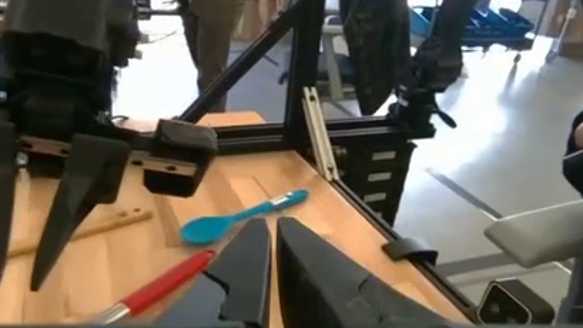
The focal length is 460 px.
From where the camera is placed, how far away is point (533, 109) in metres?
4.163

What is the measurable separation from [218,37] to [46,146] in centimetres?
193.5

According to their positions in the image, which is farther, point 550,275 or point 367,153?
point 550,275

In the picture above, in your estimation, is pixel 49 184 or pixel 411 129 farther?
pixel 411 129

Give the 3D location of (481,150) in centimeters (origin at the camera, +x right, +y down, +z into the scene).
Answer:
(122.8, -9.0, 319.1)

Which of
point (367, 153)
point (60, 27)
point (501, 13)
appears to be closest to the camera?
point (60, 27)

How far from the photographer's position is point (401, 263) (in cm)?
53.1

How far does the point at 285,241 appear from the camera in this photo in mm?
91

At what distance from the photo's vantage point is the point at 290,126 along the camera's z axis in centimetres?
75.8

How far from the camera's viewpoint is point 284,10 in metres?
0.683

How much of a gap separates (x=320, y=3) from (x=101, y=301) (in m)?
0.500

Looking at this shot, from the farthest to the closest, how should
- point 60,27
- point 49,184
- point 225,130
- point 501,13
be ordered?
point 501,13 → point 225,130 → point 49,184 → point 60,27

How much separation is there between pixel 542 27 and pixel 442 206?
11.833 feet

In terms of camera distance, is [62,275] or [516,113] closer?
[62,275]

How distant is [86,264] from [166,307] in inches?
4.20

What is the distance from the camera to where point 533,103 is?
169.13 inches

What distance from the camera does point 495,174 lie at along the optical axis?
288.8 cm

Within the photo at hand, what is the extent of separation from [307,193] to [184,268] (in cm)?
23.5

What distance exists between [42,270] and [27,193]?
417 mm

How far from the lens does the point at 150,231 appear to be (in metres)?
0.522

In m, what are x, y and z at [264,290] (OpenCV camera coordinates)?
(-0.004, 0.019, 0.070)

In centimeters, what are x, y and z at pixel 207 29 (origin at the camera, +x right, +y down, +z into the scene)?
(-38.3, -61.0, 205.2)

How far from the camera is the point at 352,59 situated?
2263 millimetres
